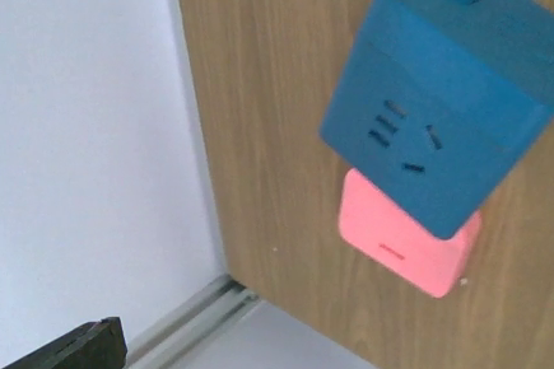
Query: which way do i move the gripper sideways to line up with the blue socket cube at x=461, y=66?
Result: right
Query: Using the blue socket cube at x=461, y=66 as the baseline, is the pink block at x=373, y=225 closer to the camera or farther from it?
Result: farther
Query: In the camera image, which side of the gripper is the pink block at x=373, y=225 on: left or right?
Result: right
